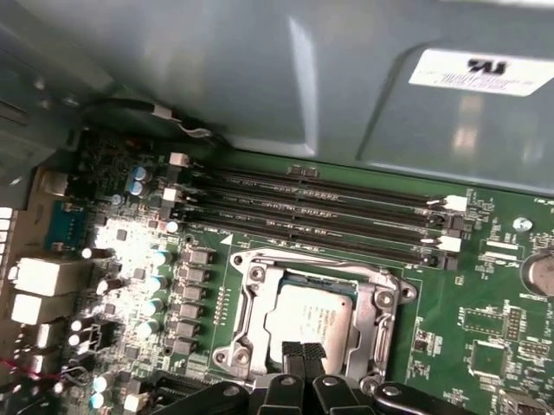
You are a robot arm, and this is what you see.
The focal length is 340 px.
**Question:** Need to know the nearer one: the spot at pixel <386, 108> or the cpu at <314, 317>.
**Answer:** the spot at pixel <386, 108>

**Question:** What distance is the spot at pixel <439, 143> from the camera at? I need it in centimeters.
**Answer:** 13.6 centimeters

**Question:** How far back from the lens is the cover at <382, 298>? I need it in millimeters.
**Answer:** 179 millimeters

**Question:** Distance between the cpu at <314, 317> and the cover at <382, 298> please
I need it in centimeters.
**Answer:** 3.7 centimeters

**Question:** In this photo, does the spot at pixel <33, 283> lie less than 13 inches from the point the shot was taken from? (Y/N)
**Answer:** Y

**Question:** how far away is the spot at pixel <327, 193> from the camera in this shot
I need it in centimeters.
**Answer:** 19.1 centimeters

